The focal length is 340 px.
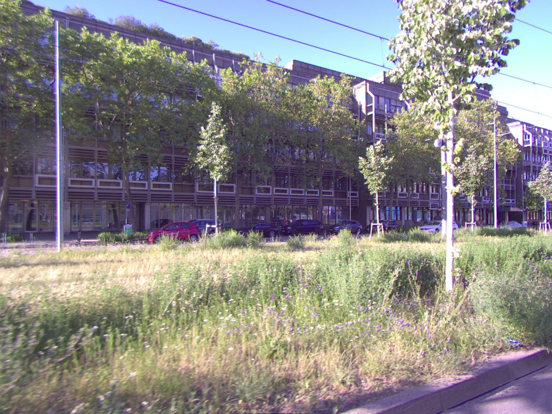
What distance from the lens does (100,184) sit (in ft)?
111

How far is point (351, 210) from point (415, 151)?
15.0m

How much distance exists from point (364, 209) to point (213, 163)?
126 ft

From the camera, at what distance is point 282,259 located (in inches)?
223

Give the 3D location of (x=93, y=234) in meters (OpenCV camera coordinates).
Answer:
(-16.86, 2.47, 31.40)

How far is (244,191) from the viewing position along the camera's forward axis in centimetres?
4275

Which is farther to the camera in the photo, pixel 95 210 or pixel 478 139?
pixel 478 139

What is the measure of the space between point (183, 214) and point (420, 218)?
1481 inches

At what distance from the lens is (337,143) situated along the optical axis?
1591 inches

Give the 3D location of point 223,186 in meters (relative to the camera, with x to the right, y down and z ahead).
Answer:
(-6.39, -2.36, 41.39)

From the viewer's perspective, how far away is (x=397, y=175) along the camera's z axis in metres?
38.7

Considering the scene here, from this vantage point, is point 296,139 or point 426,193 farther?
point 426,193

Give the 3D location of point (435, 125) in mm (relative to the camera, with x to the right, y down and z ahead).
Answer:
(2431, -1190, 5188)

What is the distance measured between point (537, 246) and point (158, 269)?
386 inches

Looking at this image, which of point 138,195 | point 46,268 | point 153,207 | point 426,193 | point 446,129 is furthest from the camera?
point 426,193

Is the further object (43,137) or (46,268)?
(43,137)

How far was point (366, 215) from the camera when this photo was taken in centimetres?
4964

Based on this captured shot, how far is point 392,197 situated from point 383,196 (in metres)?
1.99

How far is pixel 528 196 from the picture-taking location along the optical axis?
58722 millimetres

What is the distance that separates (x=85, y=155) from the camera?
33166 mm

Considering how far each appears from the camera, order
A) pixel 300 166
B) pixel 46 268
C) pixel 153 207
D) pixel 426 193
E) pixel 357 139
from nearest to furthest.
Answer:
pixel 46 268 < pixel 300 166 < pixel 357 139 < pixel 153 207 < pixel 426 193

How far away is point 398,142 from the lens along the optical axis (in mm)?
44016

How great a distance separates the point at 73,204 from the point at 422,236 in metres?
37.8
